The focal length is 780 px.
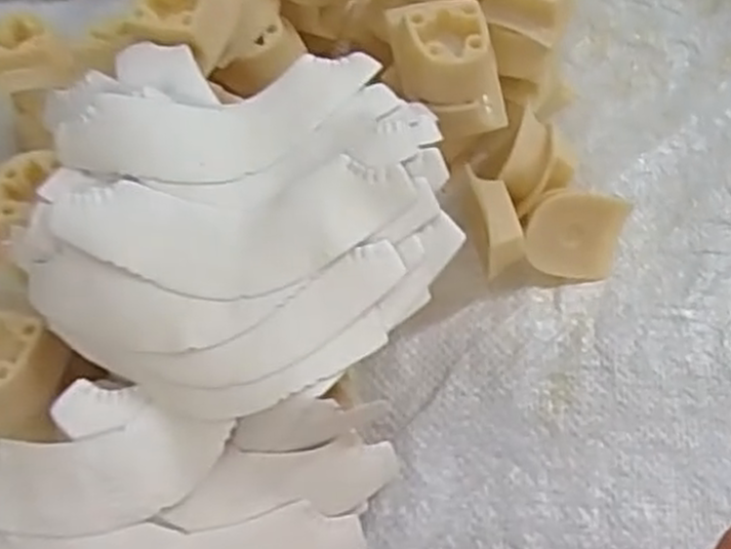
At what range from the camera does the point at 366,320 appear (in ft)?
0.880

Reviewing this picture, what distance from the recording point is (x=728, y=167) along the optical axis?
362 mm

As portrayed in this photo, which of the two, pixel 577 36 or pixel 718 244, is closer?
pixel 718 244

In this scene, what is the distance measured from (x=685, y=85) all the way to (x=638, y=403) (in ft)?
0.592

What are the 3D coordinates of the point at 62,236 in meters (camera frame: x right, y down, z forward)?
(-0.098, -0.013, 0.279)

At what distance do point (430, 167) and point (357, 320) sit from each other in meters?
0.058

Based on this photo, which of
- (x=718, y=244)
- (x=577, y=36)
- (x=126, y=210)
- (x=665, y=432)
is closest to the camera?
(x=126, y=210)

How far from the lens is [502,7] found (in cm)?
32.9

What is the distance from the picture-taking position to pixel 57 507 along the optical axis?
0.276 meters

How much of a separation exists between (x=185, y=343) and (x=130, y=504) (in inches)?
2.20

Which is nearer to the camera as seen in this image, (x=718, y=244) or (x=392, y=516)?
(x=392, y=516)

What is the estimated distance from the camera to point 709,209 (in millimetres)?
352

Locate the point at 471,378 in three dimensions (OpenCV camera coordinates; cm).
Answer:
(4.4, 4.2, 32.4)

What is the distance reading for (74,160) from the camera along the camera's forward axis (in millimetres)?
293

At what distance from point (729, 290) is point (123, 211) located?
0.250m

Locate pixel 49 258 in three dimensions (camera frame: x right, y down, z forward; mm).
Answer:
(-103, -6, 283)

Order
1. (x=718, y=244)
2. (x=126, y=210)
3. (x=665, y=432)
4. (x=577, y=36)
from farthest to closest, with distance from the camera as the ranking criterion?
(x=577, y=36) → (x=718, y=244) → (x=665, y=432) → (x=126, y=210)

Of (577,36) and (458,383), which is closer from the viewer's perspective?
(458,383)

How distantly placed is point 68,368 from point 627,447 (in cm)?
21.4

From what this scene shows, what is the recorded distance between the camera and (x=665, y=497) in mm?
297

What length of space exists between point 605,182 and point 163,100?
0.201 meters

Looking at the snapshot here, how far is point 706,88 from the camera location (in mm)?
388

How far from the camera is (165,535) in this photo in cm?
28.0
